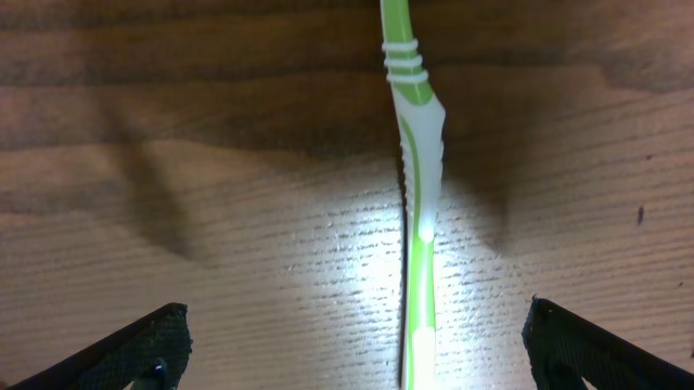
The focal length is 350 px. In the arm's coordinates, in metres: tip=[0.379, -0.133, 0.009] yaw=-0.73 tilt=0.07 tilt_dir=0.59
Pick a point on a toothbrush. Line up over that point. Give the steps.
Toothbrush: pixel (419, 218)
Where the gripper would land: (346, 279)
Gap right in the picture ≈ 0.021 m
Gap up in the picture ≈ 0.025 m
Picture right, in the arm's axes = (cos(yaw), sin(yaw)) = (cos(-0.73), sin(-0.73)) = (0.745, -0.667)
Picture up, in the arm's axes = (-sin(yaw), cos(yaw)) = (0.667, 0.745)
Move = gap right × picture right + gap up × picture up = 0.021 × (0.745, -0.667) + 0.025 × (0.667, 0.745) = (0.032, 0.005) m
New position = tip + move = (0.379, -0.133) + (0.032, 0.005) = (0.411, -0.128) m
Distance to move = √(0.032² + 0.005²) = 0.032 m
Lined up already (within 0.02 m)? 0.032 ≥ 0.02, so no
